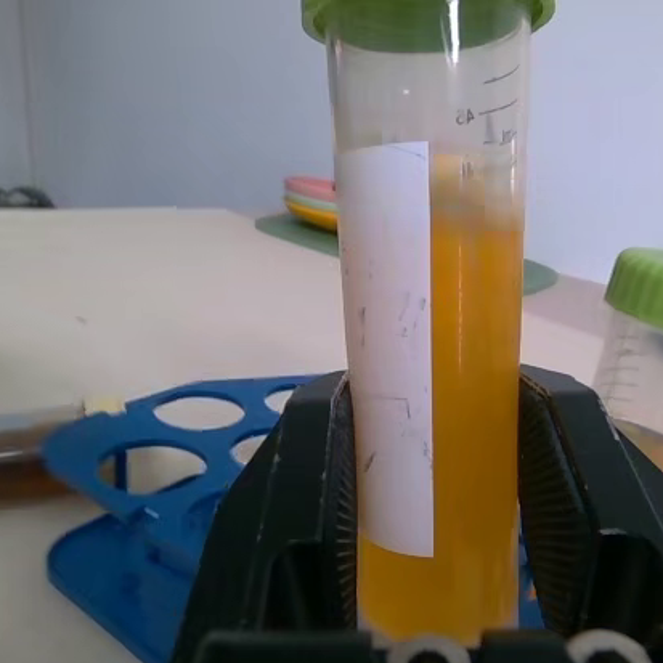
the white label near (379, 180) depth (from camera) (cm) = 8.3
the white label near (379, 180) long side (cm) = 5.7
